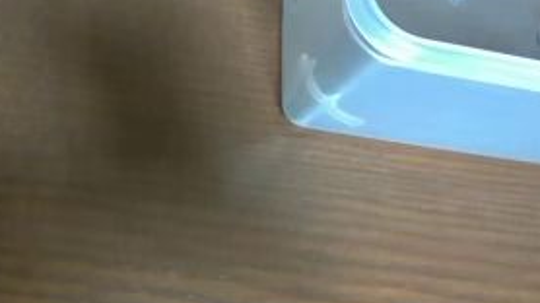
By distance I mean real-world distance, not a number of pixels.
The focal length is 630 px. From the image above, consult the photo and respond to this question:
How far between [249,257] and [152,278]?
40 millimetres

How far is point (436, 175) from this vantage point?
0.291 m

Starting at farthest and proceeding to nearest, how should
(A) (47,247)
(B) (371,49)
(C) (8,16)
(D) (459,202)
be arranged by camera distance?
1. (D) (459,202)
2. (C) (8,16)
3. (A) (47,247)
4. (B) (371,49)

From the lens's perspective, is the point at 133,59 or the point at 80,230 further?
the point at 133,59

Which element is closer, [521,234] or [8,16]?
[8,16]

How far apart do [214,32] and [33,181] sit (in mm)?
102

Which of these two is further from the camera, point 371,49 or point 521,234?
point 521,234

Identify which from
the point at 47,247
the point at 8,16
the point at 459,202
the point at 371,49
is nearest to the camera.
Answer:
the point at 371,49

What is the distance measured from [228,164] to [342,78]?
2.73 inches

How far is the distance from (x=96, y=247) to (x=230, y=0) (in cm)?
12.5

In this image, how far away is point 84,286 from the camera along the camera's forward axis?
230 millimetres

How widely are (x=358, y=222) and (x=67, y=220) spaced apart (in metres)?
0.121

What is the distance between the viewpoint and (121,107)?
0.256 meters

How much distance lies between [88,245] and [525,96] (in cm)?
15.9

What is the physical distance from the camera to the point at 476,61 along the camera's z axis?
7.44 inches

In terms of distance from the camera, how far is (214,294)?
245 mm

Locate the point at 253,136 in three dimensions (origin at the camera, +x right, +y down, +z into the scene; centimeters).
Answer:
(-0.8, -0.6, 27.0)

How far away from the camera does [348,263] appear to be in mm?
266

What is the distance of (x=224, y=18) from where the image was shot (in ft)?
0.925

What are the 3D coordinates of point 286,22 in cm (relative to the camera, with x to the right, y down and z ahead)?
(0.6, -5.6, 28.0)

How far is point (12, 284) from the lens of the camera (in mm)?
223

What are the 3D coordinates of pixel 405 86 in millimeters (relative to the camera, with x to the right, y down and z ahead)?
(41, -20, 204)

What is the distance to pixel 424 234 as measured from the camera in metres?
0.281
